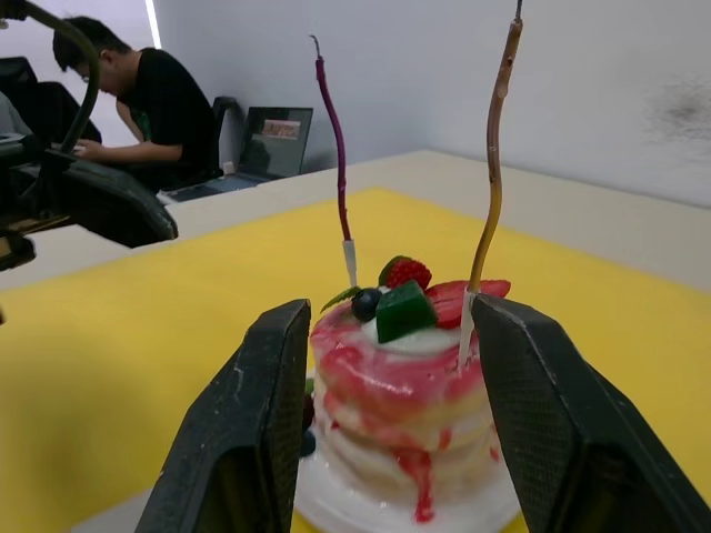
What is the direct line distance between the spot at [90, 227] and the spot at [292, 478]? (in meters)
0.143
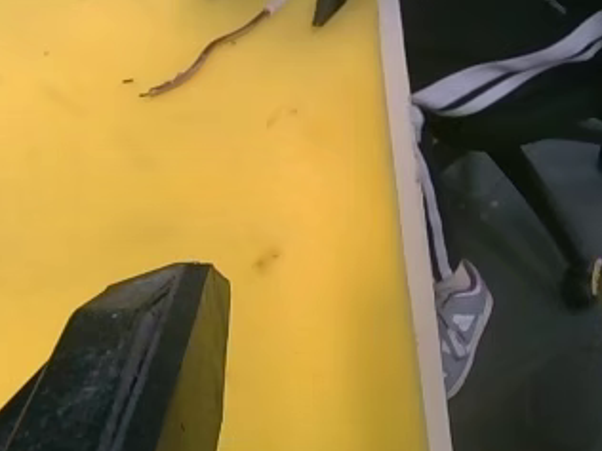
What is the direct line distance between the spot at [199, 101] and the spot at [128, 377]? (in meters)
0.249
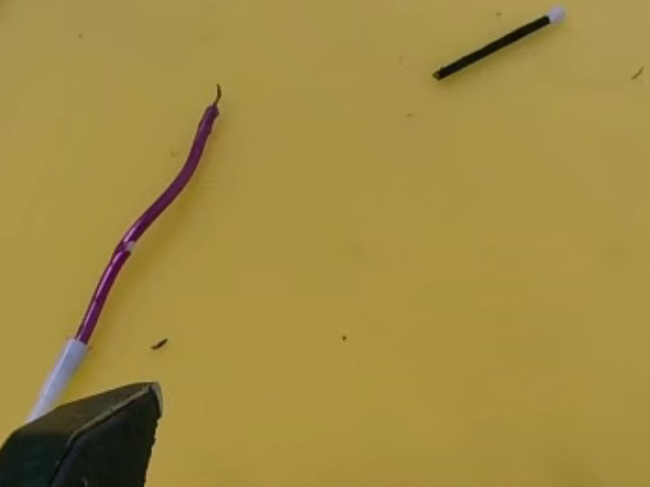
What is the direct line distance between the spot at [92, 291] and the spot at [602, 156]? (in meters)
0.145
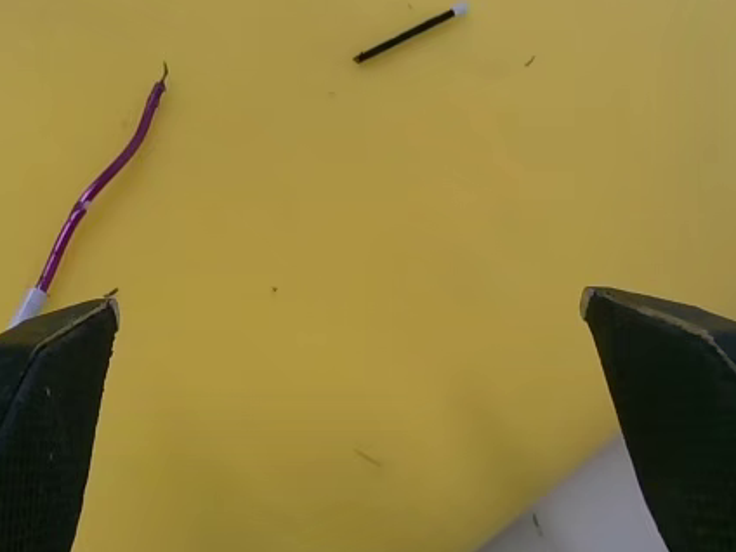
What is the direct line distance between the spot at [186, 111] and the spot at [51, 183]? (in meters)
0.046
